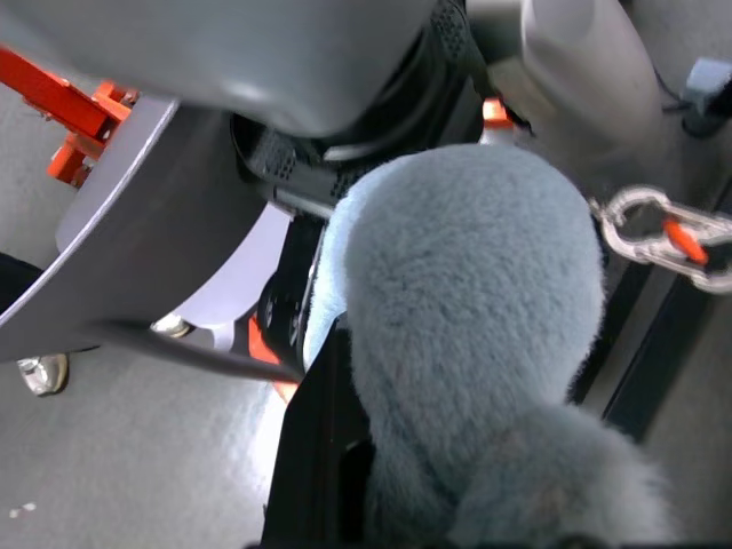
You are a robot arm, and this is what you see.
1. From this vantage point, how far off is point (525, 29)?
roughly 0.248 metres
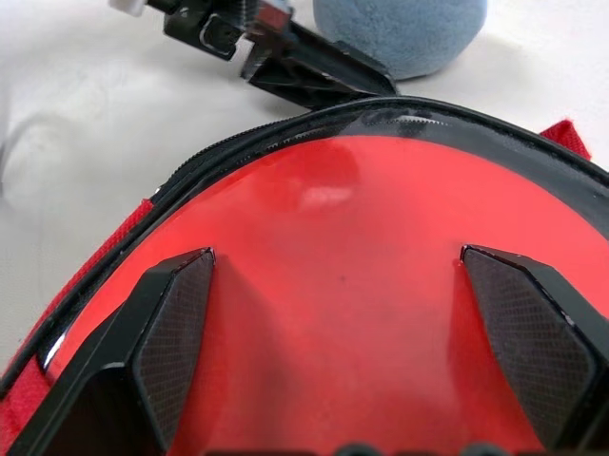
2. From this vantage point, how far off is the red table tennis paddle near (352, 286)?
roughly 0.105 metres
